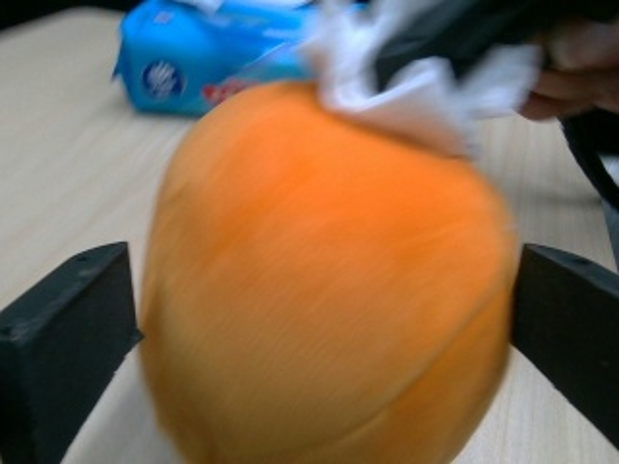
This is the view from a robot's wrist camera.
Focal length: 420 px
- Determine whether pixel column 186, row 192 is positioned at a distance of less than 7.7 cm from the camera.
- no
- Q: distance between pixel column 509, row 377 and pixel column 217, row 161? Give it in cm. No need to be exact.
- 16 cm
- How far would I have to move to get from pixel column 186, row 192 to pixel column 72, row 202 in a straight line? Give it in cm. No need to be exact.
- 19 cm
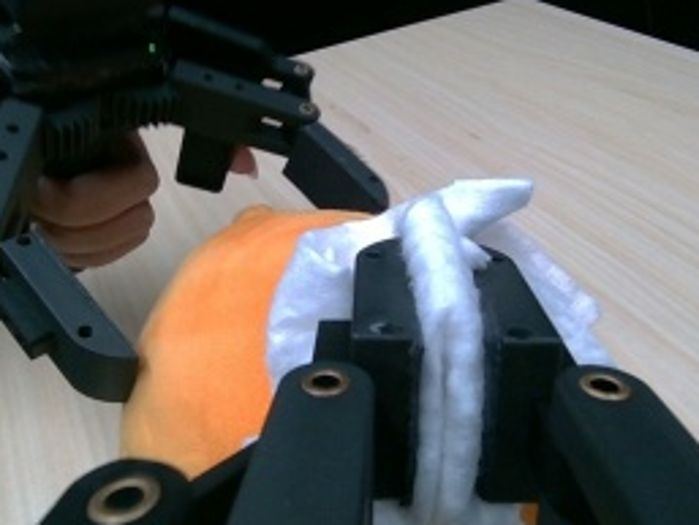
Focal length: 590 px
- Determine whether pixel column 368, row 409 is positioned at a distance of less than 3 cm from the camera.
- no
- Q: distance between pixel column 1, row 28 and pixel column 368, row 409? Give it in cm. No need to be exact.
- 16 cm
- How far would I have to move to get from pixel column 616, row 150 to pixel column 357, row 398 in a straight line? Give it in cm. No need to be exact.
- 38 cm
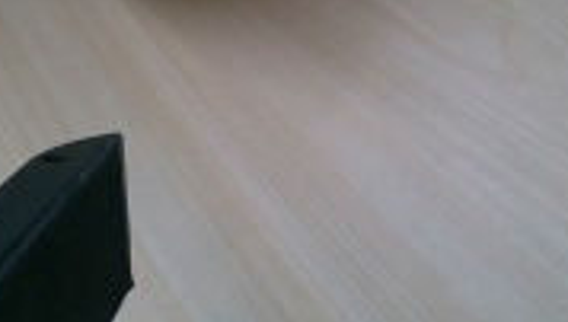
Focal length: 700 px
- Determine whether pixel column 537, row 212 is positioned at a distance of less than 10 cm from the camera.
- no
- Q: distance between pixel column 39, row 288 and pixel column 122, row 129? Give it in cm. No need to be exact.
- 16 cm
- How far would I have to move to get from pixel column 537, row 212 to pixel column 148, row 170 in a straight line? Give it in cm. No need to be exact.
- 12 cm
